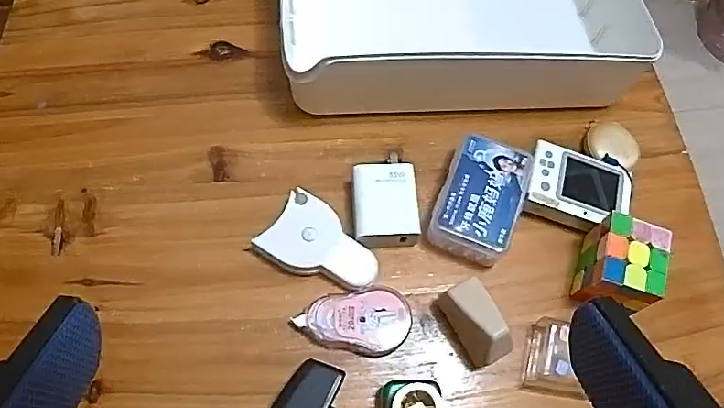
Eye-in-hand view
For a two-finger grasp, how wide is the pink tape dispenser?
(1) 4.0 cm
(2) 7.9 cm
(1)
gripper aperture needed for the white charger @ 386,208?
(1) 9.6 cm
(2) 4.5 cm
(2)
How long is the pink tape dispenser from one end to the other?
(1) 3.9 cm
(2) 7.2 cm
(2)
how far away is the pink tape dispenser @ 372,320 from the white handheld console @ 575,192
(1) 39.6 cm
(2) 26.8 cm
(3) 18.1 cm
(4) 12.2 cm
(3)
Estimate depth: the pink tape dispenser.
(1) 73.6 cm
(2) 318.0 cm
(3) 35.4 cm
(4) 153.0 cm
(3)
